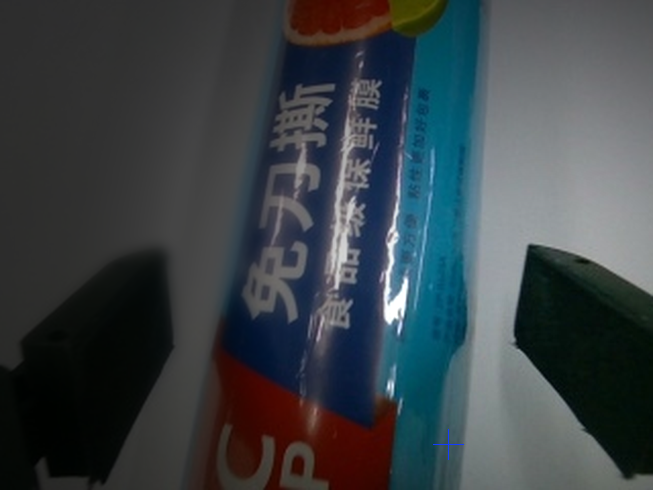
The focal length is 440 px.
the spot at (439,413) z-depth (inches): 3
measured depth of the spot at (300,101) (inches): 3
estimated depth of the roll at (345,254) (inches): 3
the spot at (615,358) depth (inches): 3
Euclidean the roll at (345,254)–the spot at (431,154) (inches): 1
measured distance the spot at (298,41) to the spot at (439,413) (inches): 3
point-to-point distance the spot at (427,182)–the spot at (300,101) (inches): 1
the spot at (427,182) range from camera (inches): 3
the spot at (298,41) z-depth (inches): 3
